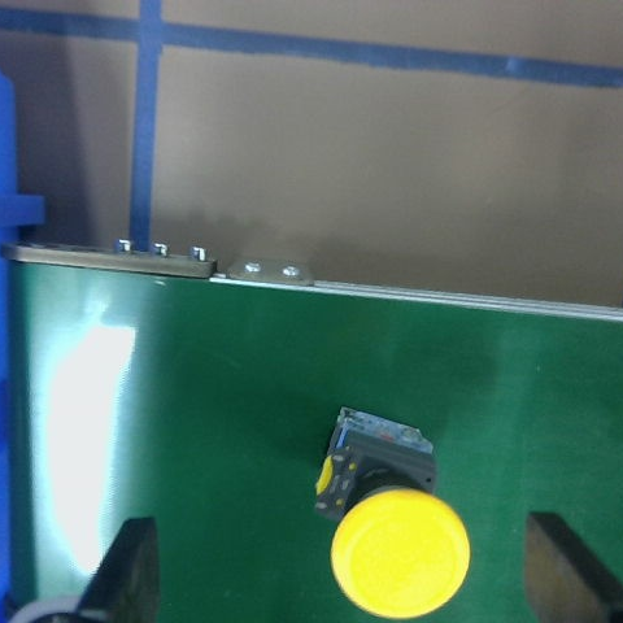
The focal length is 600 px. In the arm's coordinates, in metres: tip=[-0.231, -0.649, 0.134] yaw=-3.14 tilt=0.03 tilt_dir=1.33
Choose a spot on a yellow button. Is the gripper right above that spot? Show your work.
Yellow button: pixel (399, 545)
Where the gripper would land: (324, 438)
Offset right in the image ~ 0.019 m
Offset up in the image ~ -0.012 m
Image right, in the arm's axes = (cos(yaw), sin(yaw)) = (cos(-3.14), sin(-3.14)) = (-1.000, -0.002)
Image up, in the arm's axes = (-sin(yaw), cos(yaw)) = (0.002, -1.000)
Move = offset right * image right + offset up * image up = 0.019 * (-1.000, -0.002) + (-0.012) * (0.002, -1.000) = (-0.019, 0.012) m
Target = tip + move = (-0.231, -0.649) + (-0.019, 0.012) = (-0.250, -0.637) m
Distance to move = sqrt((-0.019)**2 + 0.012**2) = 0.022 m
Lined up (within 0.02 m)? 0.022 >= 0.02, so no
